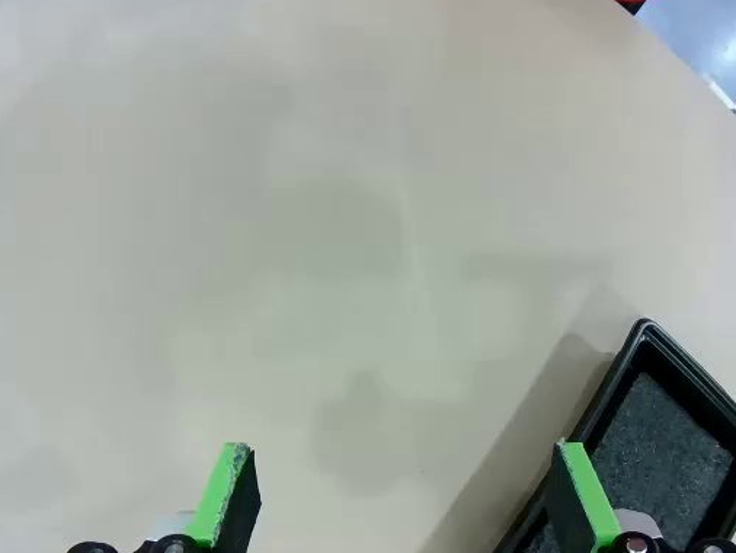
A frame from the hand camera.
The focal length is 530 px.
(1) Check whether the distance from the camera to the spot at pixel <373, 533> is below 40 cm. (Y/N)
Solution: Y
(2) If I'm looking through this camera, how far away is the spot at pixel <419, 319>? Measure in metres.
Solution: 0.260 m
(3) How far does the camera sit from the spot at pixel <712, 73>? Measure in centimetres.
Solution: 121.2 cm
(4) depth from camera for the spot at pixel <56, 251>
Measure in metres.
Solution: 0.242 m
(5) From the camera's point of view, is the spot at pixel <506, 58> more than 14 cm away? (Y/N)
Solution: Y
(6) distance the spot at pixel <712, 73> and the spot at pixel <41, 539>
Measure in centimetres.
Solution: 170.4 cm
